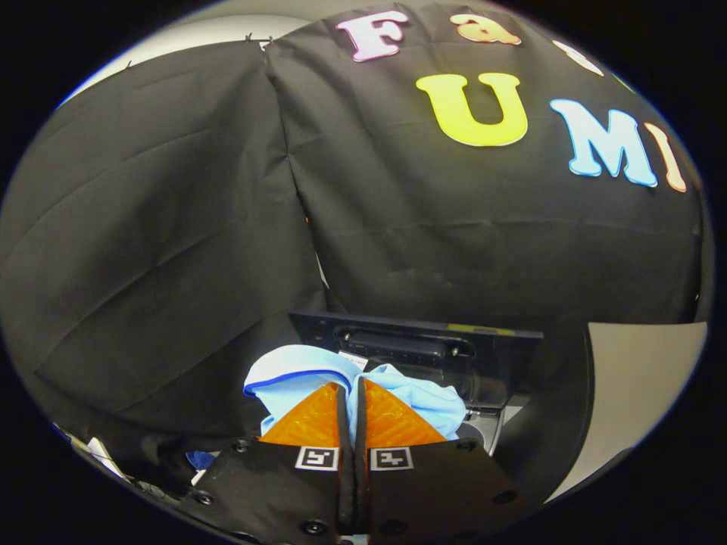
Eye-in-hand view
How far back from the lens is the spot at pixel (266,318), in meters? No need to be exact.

Somewhere near 0.76m.

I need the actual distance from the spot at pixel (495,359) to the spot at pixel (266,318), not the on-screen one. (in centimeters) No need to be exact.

Around 69cm, point to point.

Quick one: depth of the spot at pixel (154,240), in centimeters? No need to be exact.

48cm, roughly.

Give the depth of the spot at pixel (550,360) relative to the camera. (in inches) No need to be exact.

Somewhere near 27in.

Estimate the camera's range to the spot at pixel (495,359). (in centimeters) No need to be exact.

About 27cm.

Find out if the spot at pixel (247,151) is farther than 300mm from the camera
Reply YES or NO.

YES

